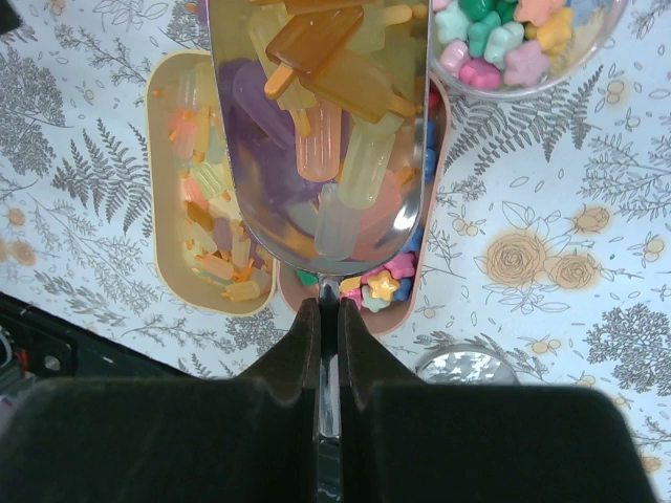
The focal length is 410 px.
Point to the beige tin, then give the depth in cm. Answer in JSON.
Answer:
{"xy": [174, 266], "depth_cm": 33.8}

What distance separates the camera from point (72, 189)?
1.221 feet

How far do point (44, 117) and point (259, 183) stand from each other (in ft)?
1.114

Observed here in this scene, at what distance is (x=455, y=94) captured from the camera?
27.0cm

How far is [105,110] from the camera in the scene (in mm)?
335

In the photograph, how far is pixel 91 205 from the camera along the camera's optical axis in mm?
374

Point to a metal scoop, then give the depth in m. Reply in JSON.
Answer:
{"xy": [394, 225], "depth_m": 0.125}

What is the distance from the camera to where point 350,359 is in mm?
89

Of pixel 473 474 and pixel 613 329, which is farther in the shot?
pixel 613 329

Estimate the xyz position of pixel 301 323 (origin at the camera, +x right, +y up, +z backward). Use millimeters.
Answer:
(-10, -19, -115)

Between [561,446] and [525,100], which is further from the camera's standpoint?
[525,100]

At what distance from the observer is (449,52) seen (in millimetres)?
239

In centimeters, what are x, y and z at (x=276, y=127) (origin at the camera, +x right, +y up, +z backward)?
(-1.7, 3.6, -11.4)

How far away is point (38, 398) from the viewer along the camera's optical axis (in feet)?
0.111

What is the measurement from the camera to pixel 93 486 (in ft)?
0.097

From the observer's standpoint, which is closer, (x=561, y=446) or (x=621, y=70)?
(x=561, y=446)

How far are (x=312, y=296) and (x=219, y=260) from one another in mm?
83

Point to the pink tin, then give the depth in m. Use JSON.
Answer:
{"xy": [390, 316], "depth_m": 0.308}

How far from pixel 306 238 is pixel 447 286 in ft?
0.721
